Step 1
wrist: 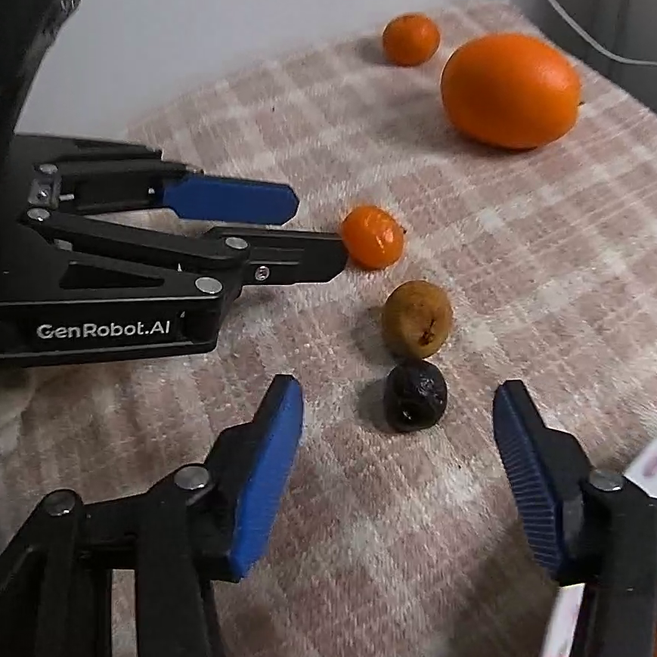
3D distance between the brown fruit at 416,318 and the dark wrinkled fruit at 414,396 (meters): 0.03
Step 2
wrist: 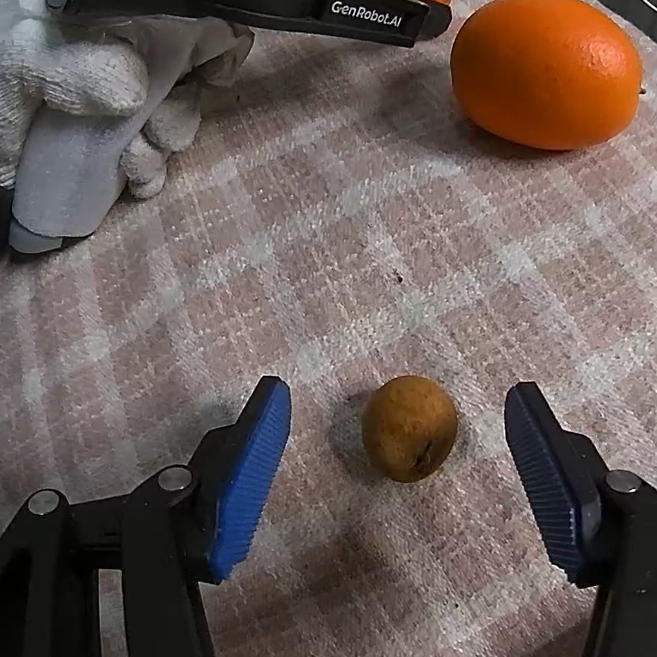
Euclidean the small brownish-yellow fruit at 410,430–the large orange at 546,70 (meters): 0.12
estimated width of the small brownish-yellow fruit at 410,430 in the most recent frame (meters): 0.03
